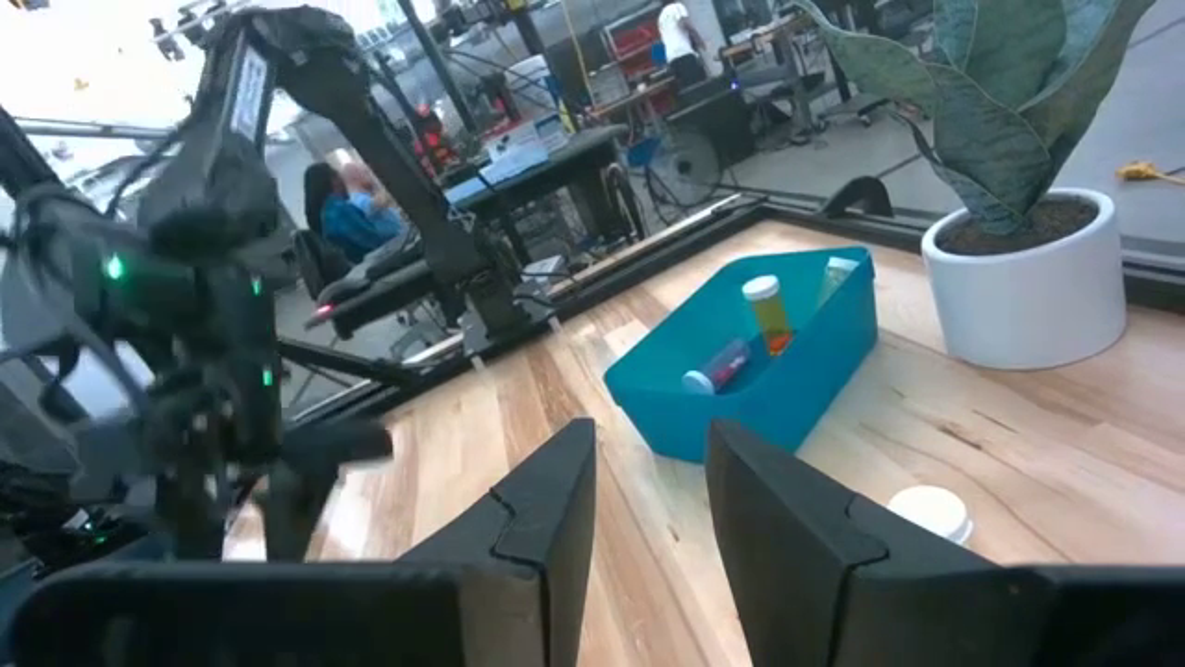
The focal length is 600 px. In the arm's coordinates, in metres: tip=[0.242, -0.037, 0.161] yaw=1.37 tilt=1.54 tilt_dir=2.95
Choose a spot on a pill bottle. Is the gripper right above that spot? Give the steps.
Pill bottle: pixel (763, 289)
Where the gripper would land: below the picture
Gap right in the picture ≈ 0.075 m
Gap up in the picture ≈ 0.317 m
Picture right, in the arm's axes = (cos(yaw), sin(yaw)) = (cos(1.37), sin(1.37)) = (0.199, 0.980)
Picture up, in the arm's axes = (-sin(yaw), cos(yaw)) = (-0.980, 0.199)
Move = gap right * picture right + gap up * picture up = 0.075 * (0.199, 0.980) + 0.317 * (-0.980, 0.199) = (-0.296, 0.137) m
Target = tip + move = (0.242, -0.037) + (-0.296, 0.137) = (-0.054, 0.100) m
Distance to move = sqrt((-0.296)^2 + 0.137^2) = 0.326 m
Lined up (within 0.02 m)? 0.326 >= 0.02, so no
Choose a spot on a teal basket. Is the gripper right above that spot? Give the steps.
Teal basket: pixel (780, 395)
Where the gripper would land: below the picture
Gap right in the picture ≈ 0.052 m
Gap up in the picture ≈ 0.216 m
Picture right, in the arm's axes = (cos(yaw), sin(yaw)) = (cos(1.37), sin(1.37)) = (0.199, 0.980)
Picture up, in the arm's axes = (-sin(yaw), cos(yaw)) = (-0.980, 0.199)
Move = gap right * picture right + gap up * picture up = 0.052 * (0.199, 0.980) + 0.216 * (-0.980, 0.199) = (-0.201, 0.094) m
Target = tip + move = (0.242, -0.037) + (-0.201, 0.094) = (0.041, 0.057) m
Distance to move = sqrt((-0.201)^2 + 0.094^2) = 0.222 m
Lined up (within 0.02 m)? 0.222 >= 0.02, so no
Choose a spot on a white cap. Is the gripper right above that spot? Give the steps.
White cap: pixel (928, 506)
Where the gripper would land: below the picture
Gap right in the picture ≈ 0.075 m
Gap up in the picture ≈ 0.089 m
Picture right, in the arm's axes = (cos(yaw), sin(yaw)) = (cos(1.37), sin(1.37)) = (0.199, 0.980)
Picture up, in the arm's axes = (-sin(yaw), cos(yaw)) = (-0.980, 0.199)
Move = gap right * picture right + gap up * picture up = 0.075 * (0.199, 0.980) + 0.089 * (-0.980, 0.199) = (-0.072, 0.091) m
Target = tip + move = (0.242, -0.037) + (-0.072, 0.091) = (0.170, 0.054) m
Distance to move = sqrt((-0.072)^2 + 0.091^2) = 0.116 m
Lined up (within 0.02 m)? 0.116 >= 0.02, so no
